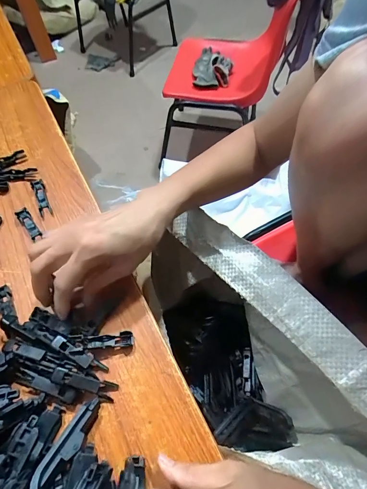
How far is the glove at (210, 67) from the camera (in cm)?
102.4
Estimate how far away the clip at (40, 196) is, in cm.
35.9
